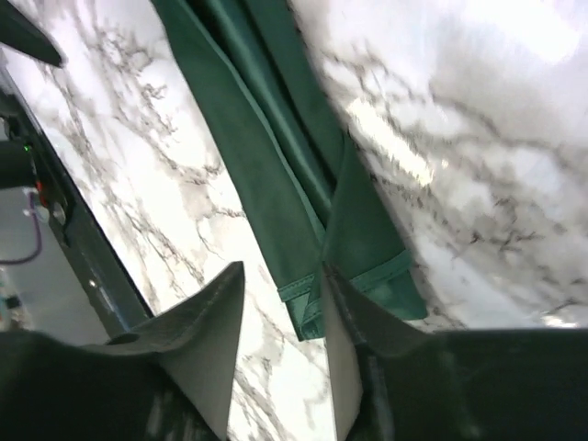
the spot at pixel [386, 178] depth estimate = 17.6 cm
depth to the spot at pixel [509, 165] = 14.2 cm
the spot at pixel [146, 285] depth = 37.4 cm
